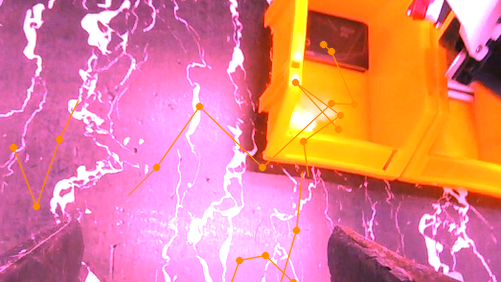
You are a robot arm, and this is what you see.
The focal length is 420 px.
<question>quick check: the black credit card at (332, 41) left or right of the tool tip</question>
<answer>Right</answer>
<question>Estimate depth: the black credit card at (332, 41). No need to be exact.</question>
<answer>398 mm</answer>
